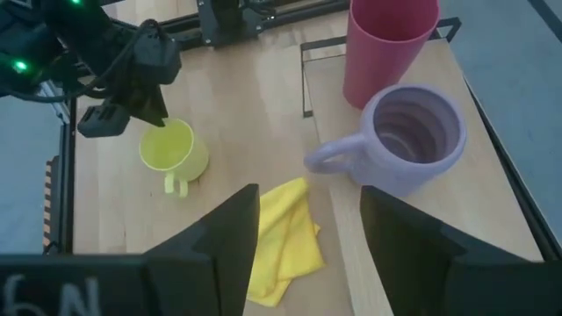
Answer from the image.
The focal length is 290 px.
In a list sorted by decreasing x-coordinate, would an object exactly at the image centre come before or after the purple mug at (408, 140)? After
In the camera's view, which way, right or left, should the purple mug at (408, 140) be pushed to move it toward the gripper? Left
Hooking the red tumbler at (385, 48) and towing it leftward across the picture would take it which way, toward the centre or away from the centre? Toward the centre
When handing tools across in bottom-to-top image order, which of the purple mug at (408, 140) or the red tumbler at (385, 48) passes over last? The red tumbler
